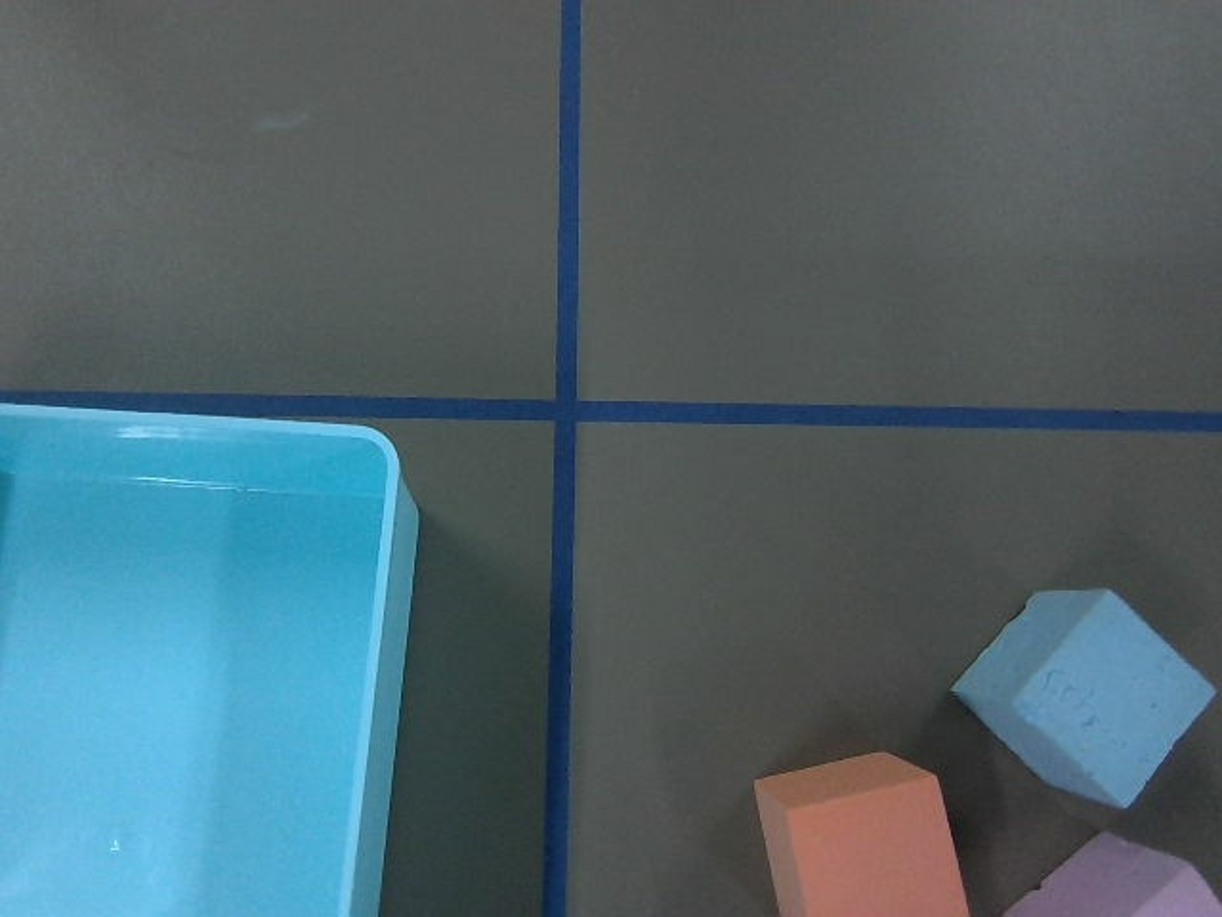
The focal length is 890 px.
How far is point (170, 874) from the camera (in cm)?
36.3
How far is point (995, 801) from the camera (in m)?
0.392
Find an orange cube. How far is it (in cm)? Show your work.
Pixel: (860, 841)
Edges: (772, 865), (948, 828)
Span in the image = √((948 - 772)² + (865 - 828)²) = 180 px
True span ≈ 7.1 cm
Distance = focal length × true span / span in the image = 890 × 7.1 / 180 = 35.1 cm
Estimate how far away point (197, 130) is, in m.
0.427
